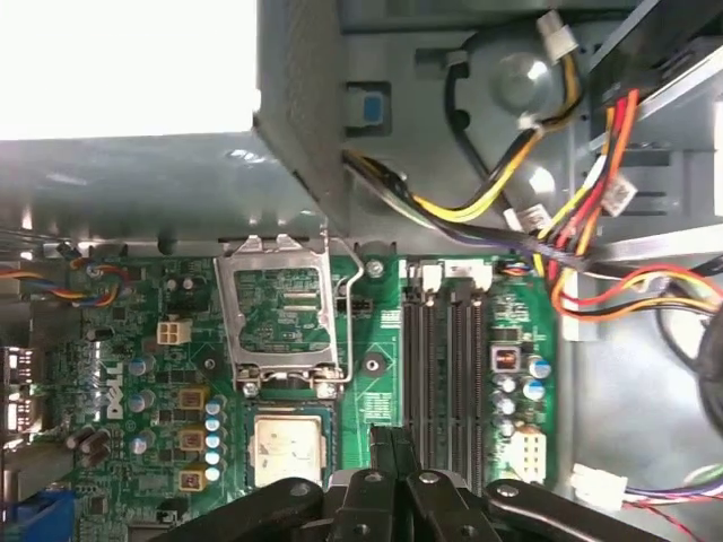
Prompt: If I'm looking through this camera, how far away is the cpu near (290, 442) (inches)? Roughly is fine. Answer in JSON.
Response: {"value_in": 8}

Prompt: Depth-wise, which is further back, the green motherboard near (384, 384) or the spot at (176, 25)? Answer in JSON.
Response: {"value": "green motherboard near (384, 384)"}

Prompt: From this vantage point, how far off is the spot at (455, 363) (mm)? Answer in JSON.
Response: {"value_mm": 194}

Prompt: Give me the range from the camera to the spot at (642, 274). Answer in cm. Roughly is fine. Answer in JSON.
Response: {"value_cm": 18}

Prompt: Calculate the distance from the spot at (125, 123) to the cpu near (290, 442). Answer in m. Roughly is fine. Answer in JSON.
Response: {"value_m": 0.16}

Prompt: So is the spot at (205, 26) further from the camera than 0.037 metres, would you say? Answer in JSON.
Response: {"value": true}

